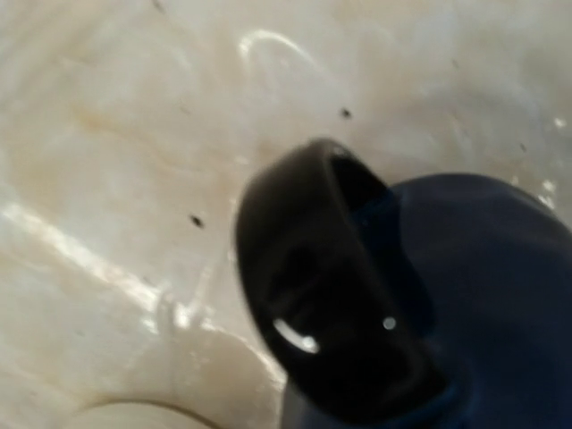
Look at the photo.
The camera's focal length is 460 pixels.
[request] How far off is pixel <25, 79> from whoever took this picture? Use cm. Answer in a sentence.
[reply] Pixel <25, 79> appears at a camera distance of 15.2 cm.
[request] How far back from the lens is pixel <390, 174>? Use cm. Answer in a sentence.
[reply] The image puts pixel <390, 174> at a depth of 14.7 cm.
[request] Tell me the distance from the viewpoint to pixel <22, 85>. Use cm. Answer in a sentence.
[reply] Pixel <22, 85> lies at roughly 15.2 cm from the camera.
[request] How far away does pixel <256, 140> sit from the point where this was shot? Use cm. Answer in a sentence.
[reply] Looking through the camera, pixel <256, 140> is about 14.9 cm away.
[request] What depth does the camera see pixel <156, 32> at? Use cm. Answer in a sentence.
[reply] The estimated depth of pixel <156, 32> from the camera is 14.5 cm.
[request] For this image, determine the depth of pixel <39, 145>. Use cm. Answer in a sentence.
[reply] Pixel <39, 145> sits 15.5 cm from the camera.
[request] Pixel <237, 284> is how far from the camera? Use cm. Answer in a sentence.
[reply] The distance between the camera and pixel <237, 284> comes out to 15.8 cm.
